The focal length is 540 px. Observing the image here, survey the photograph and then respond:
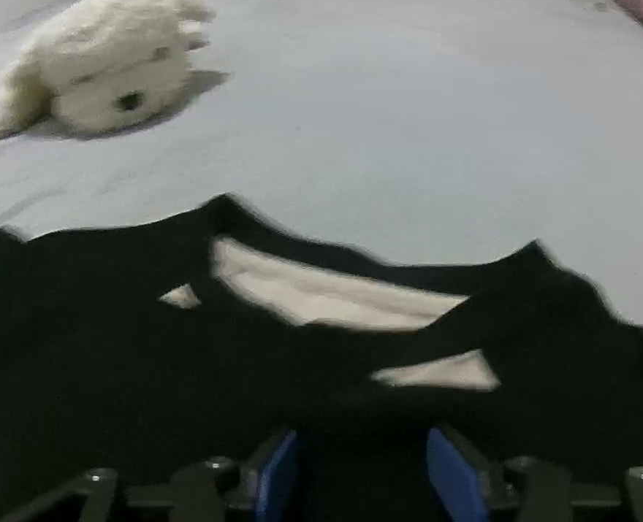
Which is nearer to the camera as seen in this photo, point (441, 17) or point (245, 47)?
point (245, 47)

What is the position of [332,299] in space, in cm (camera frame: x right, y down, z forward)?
(0.5, 1.5, 21.8)

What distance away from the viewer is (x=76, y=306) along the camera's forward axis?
21.8 centimetres

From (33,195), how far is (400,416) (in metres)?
0.308

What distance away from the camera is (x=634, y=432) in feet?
0.462

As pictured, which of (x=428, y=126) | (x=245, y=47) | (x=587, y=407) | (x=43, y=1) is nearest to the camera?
(x=587, y=407)

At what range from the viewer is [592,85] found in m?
0.453

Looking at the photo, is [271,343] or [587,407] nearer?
[587,407]

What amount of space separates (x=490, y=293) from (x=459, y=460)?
0.109 m

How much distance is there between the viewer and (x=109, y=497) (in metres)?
0.079

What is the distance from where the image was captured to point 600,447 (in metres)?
0.135

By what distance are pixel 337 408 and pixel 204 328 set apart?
2.88 inches

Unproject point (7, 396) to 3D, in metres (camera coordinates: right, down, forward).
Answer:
(-0.120, 0.048, 0.175)

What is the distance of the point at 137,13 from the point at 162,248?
0.806 feet

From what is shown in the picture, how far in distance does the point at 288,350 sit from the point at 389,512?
7.6 centimetres

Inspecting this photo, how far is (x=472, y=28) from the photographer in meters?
0.632

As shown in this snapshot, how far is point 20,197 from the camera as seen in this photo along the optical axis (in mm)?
337

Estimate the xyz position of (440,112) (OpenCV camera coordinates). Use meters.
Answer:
(0.088, -0.113, 0.393)

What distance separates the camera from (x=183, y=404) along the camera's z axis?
174mm

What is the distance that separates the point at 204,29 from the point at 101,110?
355mm

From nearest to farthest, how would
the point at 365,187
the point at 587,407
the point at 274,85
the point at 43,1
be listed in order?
the point at 587,407, the point at 365,187, the point at 274,85, the point at 43,1

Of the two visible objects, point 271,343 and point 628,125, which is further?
point 628,125

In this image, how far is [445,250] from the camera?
0.824 feet
